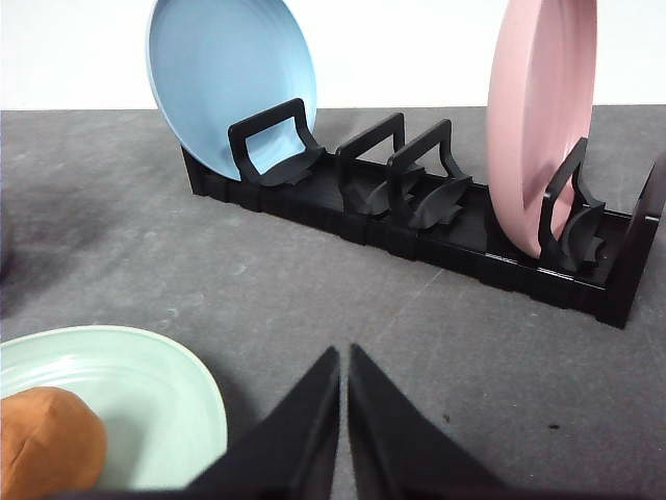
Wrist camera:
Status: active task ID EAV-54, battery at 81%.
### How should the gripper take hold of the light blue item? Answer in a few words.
Pinch its rim and lift gently.

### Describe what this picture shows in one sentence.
A black rack holding a blue plate and a pink plate stands on a dark grey surface, with a rounded orange-brown item on a pale green dish in front.

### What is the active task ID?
The active task ID is EAV-54.

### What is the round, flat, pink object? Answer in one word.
Plate

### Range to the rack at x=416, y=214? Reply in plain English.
Its depth is about 371 mm.

